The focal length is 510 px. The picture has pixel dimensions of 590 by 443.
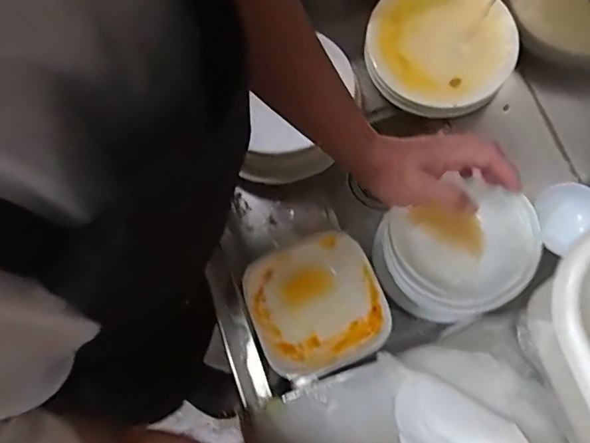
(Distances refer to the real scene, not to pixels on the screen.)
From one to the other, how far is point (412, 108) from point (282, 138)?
0.856 feet

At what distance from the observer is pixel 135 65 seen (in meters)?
0.265

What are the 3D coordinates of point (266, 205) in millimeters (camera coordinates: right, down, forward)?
(-46, -25, 820)

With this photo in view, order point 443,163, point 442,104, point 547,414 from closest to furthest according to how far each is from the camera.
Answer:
point 443,163 < point 547,414 < point 442,104

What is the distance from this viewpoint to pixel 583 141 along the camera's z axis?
79.7cm

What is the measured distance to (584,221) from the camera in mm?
761

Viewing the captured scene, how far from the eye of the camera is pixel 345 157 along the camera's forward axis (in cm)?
50.7

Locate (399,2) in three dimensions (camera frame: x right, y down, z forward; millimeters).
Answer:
(173, -361, 844)

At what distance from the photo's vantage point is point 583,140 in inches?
31.37

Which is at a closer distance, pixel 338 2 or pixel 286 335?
pixel 286 335

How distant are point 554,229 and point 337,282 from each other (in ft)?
1.312

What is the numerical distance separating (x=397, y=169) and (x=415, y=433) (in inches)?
10.09

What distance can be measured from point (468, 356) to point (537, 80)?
51.1 cm

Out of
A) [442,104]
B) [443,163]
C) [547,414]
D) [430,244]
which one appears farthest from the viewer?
[442,104]

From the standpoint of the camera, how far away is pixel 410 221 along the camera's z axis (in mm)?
680

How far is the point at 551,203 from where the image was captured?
80.1 cm

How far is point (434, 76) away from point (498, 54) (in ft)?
0.330

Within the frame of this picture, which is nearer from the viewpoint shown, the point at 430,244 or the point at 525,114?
the point at 430,244

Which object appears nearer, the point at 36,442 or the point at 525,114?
the point at 36,442

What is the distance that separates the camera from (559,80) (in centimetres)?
81.0

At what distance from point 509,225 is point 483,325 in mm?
145

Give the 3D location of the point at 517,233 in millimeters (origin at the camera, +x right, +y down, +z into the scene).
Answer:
(277, 14, 636)

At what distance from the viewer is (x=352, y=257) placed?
61.9 centimetres
